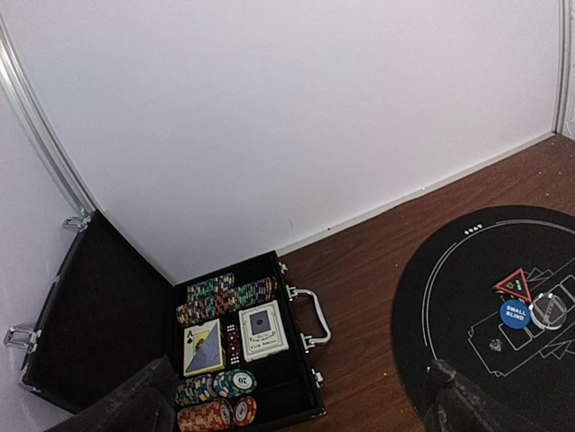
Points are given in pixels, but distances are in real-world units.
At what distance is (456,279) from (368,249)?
164mm

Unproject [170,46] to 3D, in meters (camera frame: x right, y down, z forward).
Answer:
(-0.173, -0.247, 0.344)

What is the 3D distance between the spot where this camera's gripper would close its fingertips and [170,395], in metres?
0.046

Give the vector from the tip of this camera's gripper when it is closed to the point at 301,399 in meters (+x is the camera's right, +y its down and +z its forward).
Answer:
(0.006, 0.161, 0.240)

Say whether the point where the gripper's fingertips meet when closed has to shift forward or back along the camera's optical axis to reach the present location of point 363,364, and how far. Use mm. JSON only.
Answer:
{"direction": "forward", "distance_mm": 274}

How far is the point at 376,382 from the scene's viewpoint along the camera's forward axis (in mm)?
342

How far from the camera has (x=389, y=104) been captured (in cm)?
49.1

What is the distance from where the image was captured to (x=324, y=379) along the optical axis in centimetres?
36.6

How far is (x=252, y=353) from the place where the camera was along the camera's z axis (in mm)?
391

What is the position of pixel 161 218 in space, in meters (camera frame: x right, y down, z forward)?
(-0.232, -0.012, 0.488)

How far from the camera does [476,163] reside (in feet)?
2.065

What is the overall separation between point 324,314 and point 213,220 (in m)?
0.250

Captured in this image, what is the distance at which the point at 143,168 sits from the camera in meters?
0.431

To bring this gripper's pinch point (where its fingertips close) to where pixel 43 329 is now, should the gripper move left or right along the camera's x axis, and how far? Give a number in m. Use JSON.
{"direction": "left", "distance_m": 0.256}

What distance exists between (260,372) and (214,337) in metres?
0.094

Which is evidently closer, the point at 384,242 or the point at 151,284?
the point at 151,284

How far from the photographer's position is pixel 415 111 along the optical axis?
0.512 metres

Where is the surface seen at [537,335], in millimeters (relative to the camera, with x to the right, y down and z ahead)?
(331, 150, 305)

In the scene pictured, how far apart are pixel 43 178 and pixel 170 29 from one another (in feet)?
0.915

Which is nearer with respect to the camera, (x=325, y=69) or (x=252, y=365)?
(x=252, y=365)

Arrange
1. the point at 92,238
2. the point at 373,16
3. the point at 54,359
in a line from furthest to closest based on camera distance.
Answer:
the point at 373,16 > the point at 92,238 > the point at 54,359

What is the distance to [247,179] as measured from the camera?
1.634 ft

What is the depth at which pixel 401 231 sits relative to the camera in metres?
0.534

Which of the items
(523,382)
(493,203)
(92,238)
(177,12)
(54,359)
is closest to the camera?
(54,359)

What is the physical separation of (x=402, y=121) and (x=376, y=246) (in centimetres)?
23.6

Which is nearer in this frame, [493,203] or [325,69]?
[325,69]

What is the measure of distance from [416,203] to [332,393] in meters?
0.402
